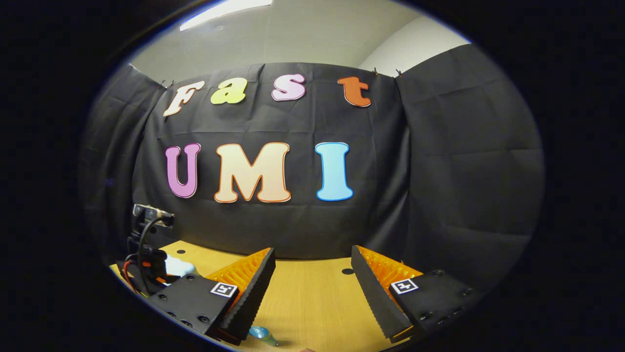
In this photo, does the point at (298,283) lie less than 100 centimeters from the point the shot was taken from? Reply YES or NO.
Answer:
YES
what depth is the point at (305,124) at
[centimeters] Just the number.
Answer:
77.2
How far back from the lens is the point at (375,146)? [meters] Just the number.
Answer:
0.805
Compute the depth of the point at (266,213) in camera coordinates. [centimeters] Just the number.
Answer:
69.7
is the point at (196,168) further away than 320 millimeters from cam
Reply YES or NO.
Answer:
YES
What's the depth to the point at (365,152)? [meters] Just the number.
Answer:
0.795
